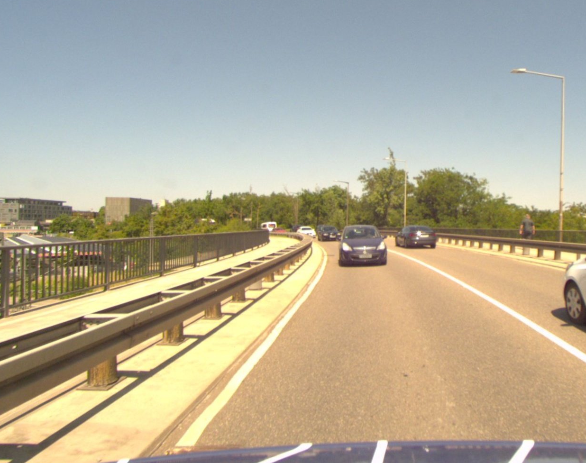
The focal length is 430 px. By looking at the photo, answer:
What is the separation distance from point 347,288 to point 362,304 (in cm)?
221

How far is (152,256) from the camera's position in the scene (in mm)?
11086

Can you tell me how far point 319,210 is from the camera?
245ft

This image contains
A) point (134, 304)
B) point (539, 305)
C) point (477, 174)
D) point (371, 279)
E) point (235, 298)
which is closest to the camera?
point (235, 298)

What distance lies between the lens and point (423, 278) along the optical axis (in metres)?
12.0

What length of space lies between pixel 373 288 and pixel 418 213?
1778 inches

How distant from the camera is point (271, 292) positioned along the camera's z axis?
9.92 metres

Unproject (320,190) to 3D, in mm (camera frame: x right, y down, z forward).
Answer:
(5323, -7107, 75603)

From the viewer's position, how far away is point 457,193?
4616 centimetres

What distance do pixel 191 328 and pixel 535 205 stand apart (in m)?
58.2

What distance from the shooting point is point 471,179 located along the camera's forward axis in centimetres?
4760

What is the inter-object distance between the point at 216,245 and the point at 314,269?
3549 millimetres

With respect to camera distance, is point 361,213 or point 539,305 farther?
point 361,213

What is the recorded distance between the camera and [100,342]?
13.2 feet

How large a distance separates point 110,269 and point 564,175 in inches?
750

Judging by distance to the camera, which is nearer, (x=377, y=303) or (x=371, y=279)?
(x=377, y=303)

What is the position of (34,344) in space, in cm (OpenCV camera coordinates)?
(-305, 137, 610)

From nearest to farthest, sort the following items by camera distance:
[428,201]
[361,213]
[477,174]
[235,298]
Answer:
[235,298] < [477,174] < [428,201] < [361,213]

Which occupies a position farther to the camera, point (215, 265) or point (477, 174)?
point (477, 174)

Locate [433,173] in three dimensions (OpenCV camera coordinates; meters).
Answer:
(19.95, -8.15, 57.96)

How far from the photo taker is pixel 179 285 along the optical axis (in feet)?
35.6

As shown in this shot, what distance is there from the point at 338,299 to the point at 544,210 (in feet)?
175

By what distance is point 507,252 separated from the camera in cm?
1939
